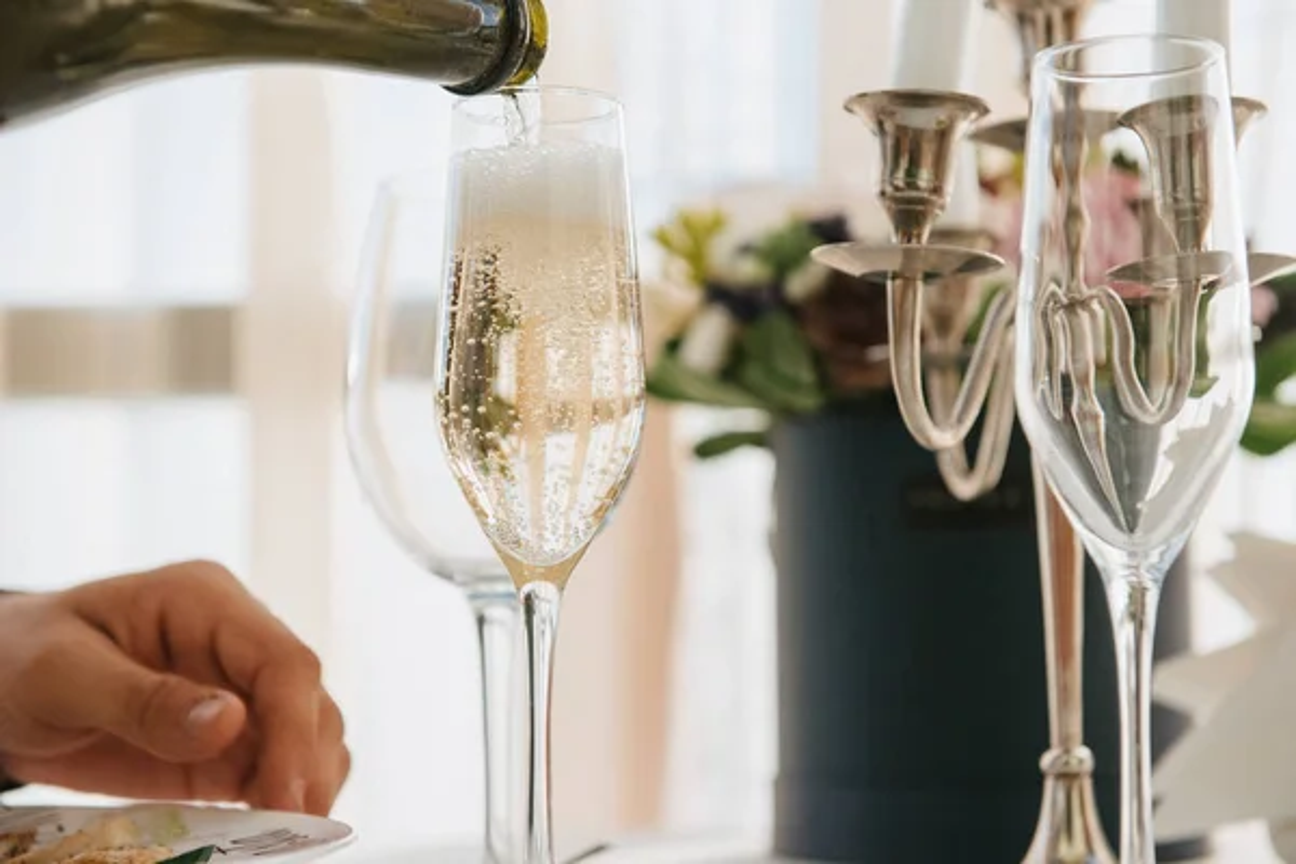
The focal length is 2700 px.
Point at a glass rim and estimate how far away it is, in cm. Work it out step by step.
Pixel: (1135, 37)
Edge pixels: (1033, 63), (1223, 52)
Span in pixels = sqrt((1223 - 1033)^2 + (63 - 52)^2) = 190 px
Real span: about 4.9 cm
Depth = focal length * real span / span in pixels = 2700 * 4.9 / 190 = 69.6 cm
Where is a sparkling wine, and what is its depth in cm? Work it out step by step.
Pixel: (543, 351)
Edge pixels: (538, 147), (543, 579)
Span in pixels = sqrt((543 - 538)^2 + (579 - 147)^2) = 432 px
Real span: about 11.5 cm
Depth = focal length * real span / span in pixels = 2700 * 11.5 / 432 = 71.9 cm
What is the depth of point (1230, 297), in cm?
68.5
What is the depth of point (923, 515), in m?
0.952
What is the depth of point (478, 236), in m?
0.719
